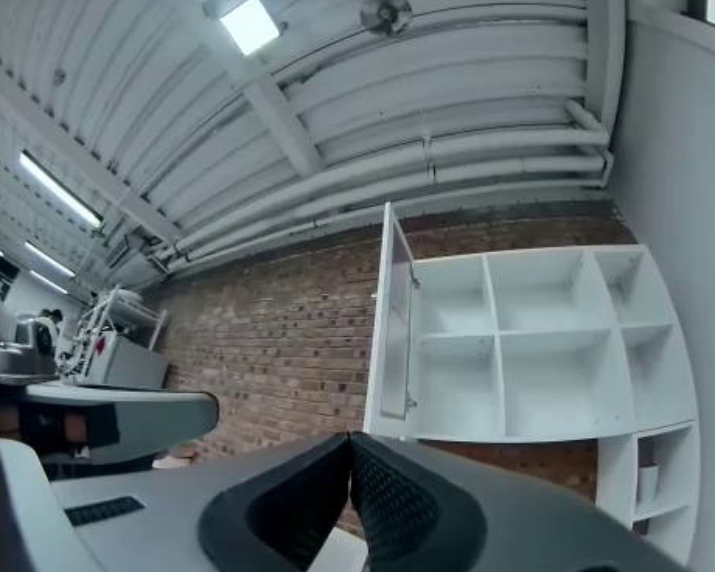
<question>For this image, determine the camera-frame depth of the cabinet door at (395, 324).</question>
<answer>59.0 centimetres</answer>
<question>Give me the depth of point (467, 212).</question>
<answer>138.6 centimetres</answer>
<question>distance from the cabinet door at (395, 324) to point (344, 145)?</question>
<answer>143.7 centimetres</answer>
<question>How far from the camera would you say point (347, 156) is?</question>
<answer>158.9 centimetres</answer>
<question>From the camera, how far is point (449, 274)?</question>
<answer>94.6 centimetres</answer>
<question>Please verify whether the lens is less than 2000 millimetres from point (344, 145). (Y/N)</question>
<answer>Y</answer>
